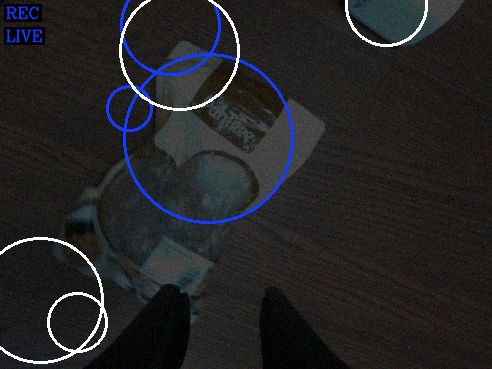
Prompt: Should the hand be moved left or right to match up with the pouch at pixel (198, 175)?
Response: Going by the photo, left.

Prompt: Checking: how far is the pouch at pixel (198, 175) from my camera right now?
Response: It's roughly 28.8 centimeters from the lens.

